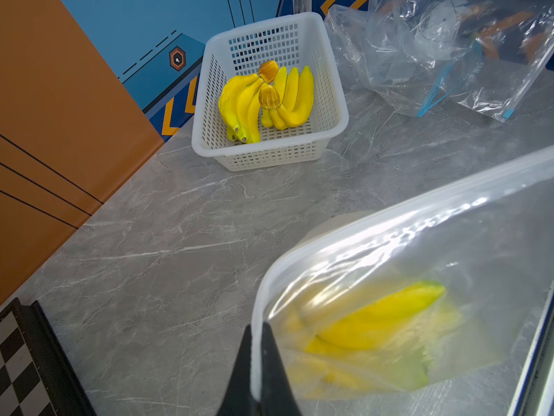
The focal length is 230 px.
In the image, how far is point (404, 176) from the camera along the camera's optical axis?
0.43 m

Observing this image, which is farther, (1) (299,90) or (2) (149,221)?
(1) (299,90)

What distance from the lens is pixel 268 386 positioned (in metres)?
0.07

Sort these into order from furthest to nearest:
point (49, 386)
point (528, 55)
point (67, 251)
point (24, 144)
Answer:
1. point (67, 251)
2. point (528, 55)
3. point (24, 144)
4. point (49, 386)

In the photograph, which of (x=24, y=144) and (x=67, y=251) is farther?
(x=67, y=251)

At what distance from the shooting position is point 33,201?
0.41 meters

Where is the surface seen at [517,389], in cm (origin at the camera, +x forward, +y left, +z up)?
(29.9, -28.0, -19.9)

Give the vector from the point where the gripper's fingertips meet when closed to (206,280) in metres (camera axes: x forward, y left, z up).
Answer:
(0.300, 0.116, -0.067)

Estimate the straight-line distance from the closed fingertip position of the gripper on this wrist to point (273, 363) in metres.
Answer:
0.02

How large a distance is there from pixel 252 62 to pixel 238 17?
5.02 inches

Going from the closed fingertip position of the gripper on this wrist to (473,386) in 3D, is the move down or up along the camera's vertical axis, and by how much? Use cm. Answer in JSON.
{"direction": "down", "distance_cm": 15.1}

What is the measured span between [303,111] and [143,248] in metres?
0.41

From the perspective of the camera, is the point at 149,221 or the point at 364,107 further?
the point at 364,107

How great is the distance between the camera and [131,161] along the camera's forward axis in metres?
0.54

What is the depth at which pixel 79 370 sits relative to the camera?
357 millimetres

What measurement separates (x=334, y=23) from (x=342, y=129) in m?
0.29

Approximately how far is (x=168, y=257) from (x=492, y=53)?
66.7cm

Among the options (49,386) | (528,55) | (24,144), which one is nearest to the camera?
(49,386)

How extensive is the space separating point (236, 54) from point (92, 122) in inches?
14.10

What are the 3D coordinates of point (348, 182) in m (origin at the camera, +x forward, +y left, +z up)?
(0.444, -0.131, 0.045)

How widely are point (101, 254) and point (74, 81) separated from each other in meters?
0.30

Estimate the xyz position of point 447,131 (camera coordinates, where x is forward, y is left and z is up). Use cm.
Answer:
(46.4, -31.9, 13.5)

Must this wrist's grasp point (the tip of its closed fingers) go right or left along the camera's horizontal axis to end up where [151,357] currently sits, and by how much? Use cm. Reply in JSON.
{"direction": "left", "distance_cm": 18.9}

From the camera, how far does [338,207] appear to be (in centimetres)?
42.4

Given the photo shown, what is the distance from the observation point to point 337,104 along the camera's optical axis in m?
0.39

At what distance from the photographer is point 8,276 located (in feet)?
1.41

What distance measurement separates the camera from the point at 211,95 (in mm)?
486
